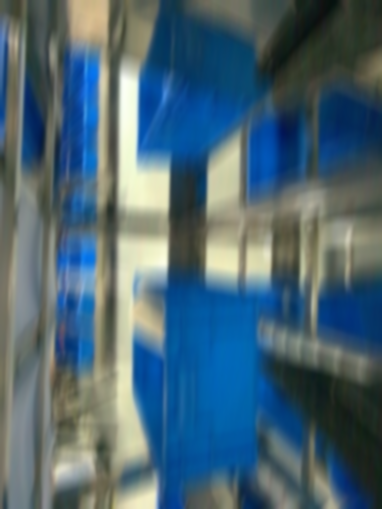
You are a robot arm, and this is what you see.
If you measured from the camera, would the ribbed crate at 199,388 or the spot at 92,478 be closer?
The ribbed crate at 199,388
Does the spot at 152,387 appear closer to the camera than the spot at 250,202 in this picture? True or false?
False
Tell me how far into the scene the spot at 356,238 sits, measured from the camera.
About 107.3 centimeters
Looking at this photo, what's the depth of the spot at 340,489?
About 68.4 centimeters
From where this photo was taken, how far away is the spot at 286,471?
About 51.8 centimeters
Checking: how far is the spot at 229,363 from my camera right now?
About 52.5 centimeters
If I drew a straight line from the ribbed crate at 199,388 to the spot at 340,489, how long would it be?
About 45.9 centimeters
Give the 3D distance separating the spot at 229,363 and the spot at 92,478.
About 57.9 centimeters
